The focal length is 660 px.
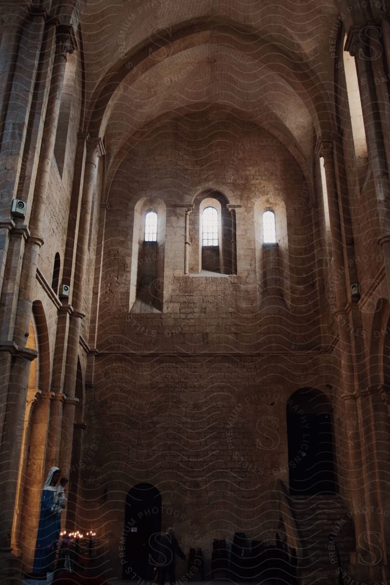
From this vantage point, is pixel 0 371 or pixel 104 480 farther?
pixel 104 480

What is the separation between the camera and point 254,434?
15.6 meters

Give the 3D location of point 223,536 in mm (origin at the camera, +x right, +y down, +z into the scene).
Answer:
(639, 5348, 14984)

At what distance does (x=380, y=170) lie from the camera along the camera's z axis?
10131mm

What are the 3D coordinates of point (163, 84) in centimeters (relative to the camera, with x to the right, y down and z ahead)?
(-84, -563, 1740)

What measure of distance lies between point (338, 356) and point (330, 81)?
20.3 ft

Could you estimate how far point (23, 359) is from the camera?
377 inches

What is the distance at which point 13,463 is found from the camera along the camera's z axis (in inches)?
359

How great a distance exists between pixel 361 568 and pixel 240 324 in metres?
6.60

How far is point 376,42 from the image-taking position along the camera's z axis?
1092 centimetres

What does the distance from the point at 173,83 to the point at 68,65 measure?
4.65 metres

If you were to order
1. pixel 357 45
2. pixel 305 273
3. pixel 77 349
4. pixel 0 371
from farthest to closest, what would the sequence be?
pixel 305 273
pixel 77 349
pixel 357 45
pixel 0 371

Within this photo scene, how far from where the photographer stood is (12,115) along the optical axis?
33.8ft

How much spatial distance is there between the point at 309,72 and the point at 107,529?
11518 millimetres

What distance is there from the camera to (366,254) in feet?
41.7

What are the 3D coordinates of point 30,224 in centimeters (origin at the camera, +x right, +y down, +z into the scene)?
(-259, -108, 1038)

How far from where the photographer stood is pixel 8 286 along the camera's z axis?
956 cm

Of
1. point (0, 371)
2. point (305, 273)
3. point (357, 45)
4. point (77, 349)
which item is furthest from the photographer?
point (305, 273)

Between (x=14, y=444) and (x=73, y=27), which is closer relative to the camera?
(x=14, y=444)

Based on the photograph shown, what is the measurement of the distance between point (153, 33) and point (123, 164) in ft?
12.6

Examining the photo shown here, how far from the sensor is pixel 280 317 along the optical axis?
1659 centimetres

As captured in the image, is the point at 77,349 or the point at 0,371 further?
the point at 77,349

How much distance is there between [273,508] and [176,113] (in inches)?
424
